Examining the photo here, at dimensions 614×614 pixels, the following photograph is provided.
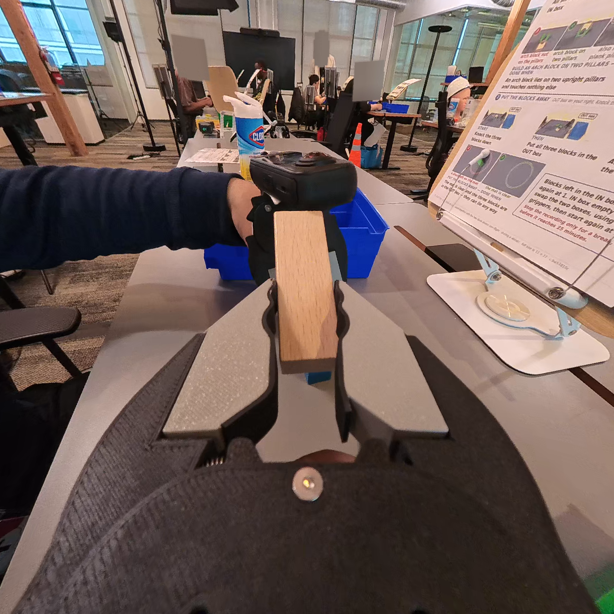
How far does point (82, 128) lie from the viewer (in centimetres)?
429.3

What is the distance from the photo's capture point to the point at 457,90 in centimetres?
266.4

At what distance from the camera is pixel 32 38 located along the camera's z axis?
10.414 ft

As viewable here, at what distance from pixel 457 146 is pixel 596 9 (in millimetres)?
156

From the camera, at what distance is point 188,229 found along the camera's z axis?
0.306 metres

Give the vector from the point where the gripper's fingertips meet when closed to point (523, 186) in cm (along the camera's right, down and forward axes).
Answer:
(25.2, -12.6, 14.6)

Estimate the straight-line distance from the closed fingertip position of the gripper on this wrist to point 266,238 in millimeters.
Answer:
93

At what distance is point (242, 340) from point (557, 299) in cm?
30.6

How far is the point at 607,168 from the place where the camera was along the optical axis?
0.776 feet

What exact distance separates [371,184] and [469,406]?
1017 mm

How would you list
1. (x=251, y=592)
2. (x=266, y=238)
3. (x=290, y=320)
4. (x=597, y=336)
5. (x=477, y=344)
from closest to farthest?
(x=251, y=592) < (x=290, y=320) < (x=266, y=238) < (x=477, y=344) < (x=597, y=336)

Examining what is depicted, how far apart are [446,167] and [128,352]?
1.736 feet

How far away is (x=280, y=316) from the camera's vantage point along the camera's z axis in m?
0.123

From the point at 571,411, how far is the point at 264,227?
0.391 metres

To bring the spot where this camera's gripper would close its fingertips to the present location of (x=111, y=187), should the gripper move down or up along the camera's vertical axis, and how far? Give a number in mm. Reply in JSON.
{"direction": "up", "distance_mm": 118}

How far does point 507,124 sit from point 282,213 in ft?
1.188

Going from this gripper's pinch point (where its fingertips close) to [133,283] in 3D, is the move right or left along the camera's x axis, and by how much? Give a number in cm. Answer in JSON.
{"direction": "left", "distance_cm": 29.2}

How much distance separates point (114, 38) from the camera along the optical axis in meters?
4.278

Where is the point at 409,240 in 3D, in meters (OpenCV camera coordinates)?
(0.241, -0.157, 0.607)

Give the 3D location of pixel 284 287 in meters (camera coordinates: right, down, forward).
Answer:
(-0.011, -0.010, 0.130)

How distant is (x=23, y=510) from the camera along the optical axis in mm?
313

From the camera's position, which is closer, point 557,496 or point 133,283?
point 557,496

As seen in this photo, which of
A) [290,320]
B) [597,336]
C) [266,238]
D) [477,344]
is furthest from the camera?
[597,336]

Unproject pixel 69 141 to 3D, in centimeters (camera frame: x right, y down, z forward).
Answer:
(-347.7, -242.5, 376.7)

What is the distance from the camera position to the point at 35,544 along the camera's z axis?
0.622ft

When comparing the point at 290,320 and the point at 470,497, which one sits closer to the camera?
the point at 470,497

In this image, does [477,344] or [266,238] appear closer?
[266,238]
